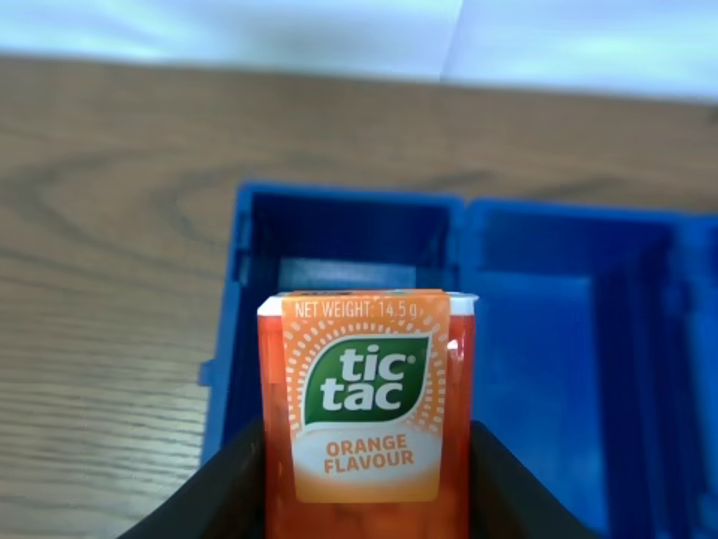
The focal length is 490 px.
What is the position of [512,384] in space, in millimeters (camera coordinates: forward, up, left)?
(265, -63, -84)

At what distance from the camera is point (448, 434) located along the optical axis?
7.7cm

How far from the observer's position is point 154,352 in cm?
26.7

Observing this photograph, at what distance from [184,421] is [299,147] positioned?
176 millimetres

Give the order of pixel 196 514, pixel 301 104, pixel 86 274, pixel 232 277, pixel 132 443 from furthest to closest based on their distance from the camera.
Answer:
pixel 301 104 > pixel 86 274 > pixel 132 443 > pixel 232 277 > pixel 196 514

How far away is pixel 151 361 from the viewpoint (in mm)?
266

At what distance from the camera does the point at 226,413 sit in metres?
0.18

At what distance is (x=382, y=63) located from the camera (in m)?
0.31

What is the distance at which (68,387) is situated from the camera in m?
0.26

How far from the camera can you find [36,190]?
0.29m

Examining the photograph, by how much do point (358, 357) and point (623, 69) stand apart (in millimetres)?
309

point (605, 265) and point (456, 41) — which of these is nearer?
point (605, 265)

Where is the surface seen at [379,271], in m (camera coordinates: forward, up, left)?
(0.279, -0.001, -0.012)

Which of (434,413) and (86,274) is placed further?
(86,274)

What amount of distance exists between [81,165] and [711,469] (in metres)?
0.36

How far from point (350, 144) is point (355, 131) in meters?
0.01

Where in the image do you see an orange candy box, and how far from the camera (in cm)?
(367,397), 7.5 cm

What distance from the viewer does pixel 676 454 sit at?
0.655ft

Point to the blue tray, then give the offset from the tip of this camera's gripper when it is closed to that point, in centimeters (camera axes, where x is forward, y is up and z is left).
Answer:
(564,238), offset (13.5, 5.1, -9.8)
